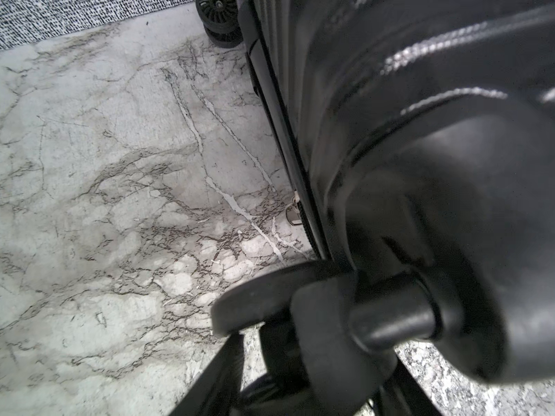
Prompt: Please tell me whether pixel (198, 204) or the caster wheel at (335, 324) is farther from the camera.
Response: pixel (198, 204)

